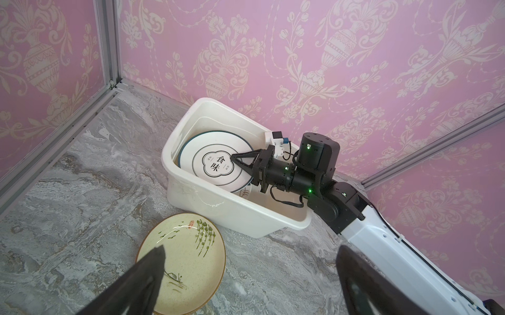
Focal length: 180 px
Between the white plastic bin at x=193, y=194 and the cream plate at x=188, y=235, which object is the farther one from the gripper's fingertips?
The cream plate
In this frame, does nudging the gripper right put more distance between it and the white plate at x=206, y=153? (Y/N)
Y
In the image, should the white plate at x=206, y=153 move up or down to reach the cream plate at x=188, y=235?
Down
